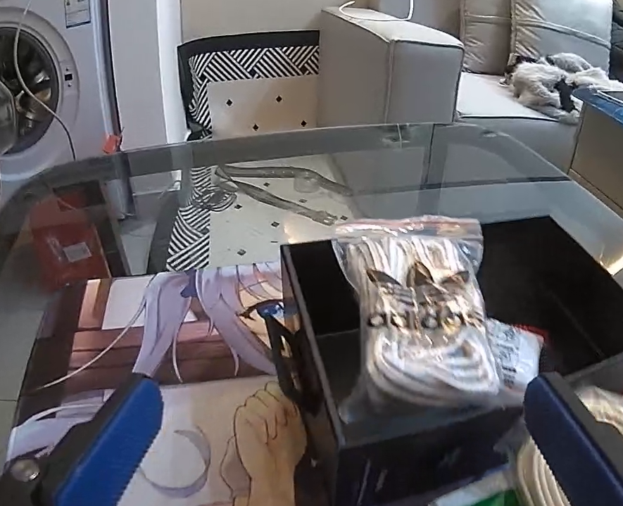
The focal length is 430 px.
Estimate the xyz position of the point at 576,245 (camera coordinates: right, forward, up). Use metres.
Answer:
(0.160, 0.226, 0.004)

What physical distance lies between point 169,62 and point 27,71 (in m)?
0.43

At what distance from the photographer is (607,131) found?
70.6cm

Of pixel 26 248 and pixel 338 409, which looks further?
pixel 26 248

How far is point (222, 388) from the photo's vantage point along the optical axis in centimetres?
23.8

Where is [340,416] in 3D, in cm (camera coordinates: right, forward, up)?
(1.0, 14.7, -5.8)

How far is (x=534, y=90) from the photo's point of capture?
39.81 inches

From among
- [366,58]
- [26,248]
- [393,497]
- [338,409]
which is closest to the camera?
[338,409]

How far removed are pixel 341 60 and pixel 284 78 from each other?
41.3cm

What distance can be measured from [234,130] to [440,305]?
1.61 metres

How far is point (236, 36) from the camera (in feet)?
4.66

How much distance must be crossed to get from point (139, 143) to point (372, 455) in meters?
1.14

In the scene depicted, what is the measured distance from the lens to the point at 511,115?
0.98m

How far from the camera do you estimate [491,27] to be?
125.3 centimetres

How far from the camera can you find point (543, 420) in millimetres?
91

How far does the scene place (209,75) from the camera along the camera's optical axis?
1.48 meters

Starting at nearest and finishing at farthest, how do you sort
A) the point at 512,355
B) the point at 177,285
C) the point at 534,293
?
the point at 512,355
the point at 534,293
the point at 177,285

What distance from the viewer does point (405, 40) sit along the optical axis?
0.83 metres

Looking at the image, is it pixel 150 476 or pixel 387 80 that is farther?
pixel 387 80

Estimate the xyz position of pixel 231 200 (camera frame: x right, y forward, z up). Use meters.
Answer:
(-0.081, 0.429, 0.052)

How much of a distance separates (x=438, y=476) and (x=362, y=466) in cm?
5.2

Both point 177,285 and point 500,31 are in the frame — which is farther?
point 500,31

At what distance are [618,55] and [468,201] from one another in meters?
1.47
